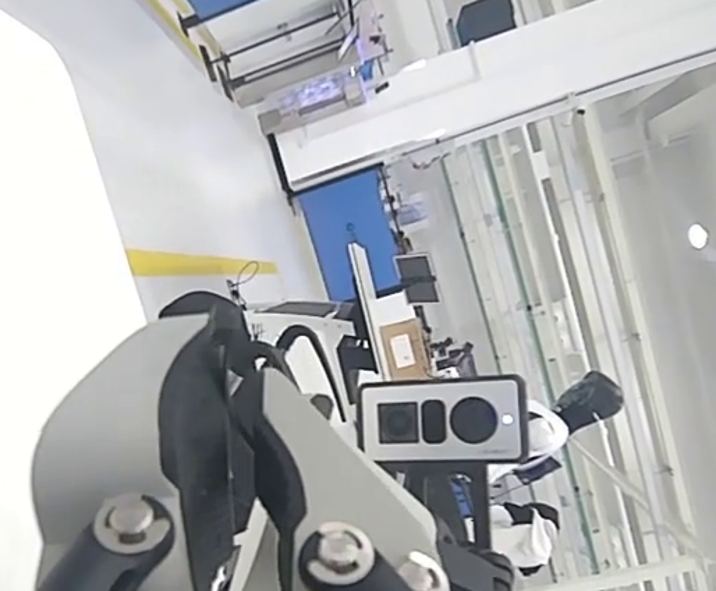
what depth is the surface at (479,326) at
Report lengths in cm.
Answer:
627.1 centimetres.
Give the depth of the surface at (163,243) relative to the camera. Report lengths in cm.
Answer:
297.8 centimetres.
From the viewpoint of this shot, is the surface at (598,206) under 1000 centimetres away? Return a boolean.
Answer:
True
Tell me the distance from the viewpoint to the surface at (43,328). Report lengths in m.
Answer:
0.409 metres.
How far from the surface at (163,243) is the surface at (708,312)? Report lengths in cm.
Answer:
413.3 centimetres.
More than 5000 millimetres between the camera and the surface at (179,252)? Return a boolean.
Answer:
False
